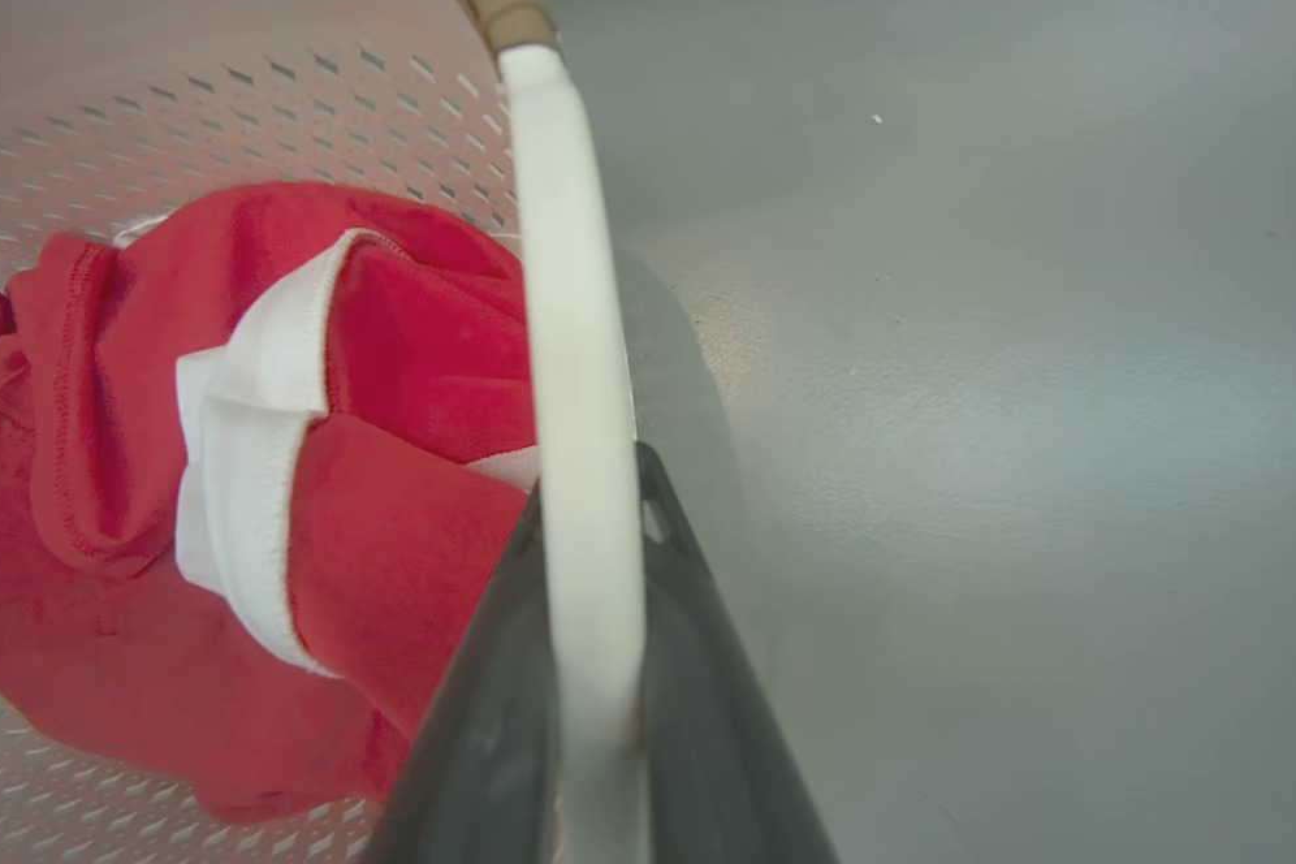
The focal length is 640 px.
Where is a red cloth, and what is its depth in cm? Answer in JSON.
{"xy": [16, 430], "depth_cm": 20.7}
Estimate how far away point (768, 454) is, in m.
0.228
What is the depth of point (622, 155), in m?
0.252
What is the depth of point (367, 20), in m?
0.150
